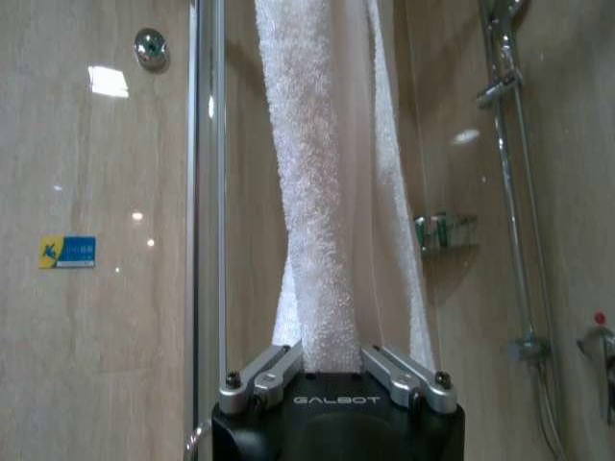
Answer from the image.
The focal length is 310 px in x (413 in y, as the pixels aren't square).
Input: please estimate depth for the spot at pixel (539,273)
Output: 76.8 centimeters.
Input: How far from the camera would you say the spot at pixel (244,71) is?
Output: 99.3 centimeters.
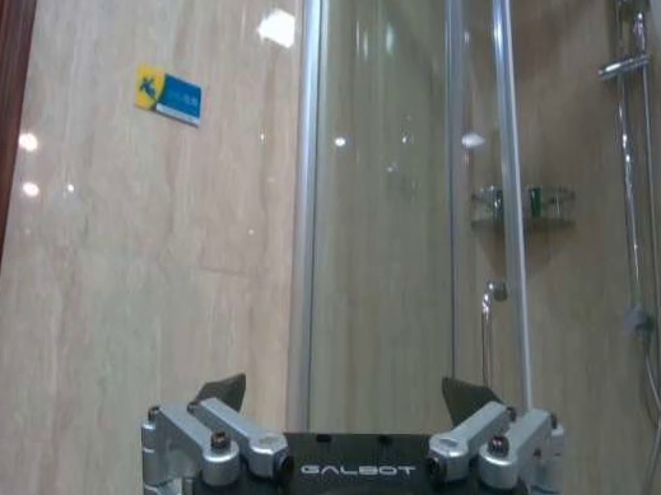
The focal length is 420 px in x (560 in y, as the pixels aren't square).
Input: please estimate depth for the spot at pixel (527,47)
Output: 141.1 centimeters.
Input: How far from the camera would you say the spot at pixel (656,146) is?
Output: 108.7 centimeters.
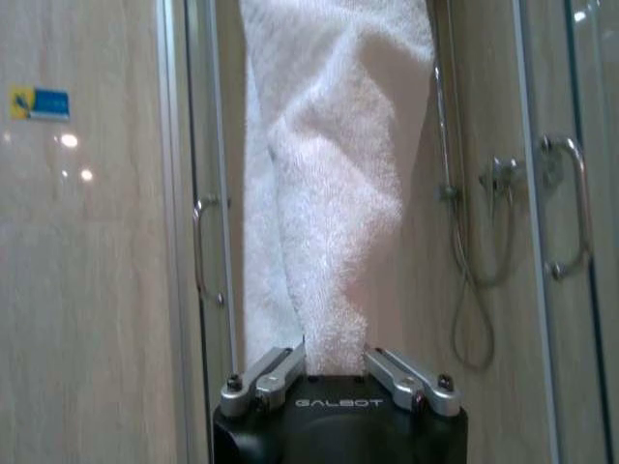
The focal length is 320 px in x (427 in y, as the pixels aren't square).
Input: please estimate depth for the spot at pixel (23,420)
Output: 76.4 centimeters.
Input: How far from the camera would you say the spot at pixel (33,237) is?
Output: 79.5 centimeters.
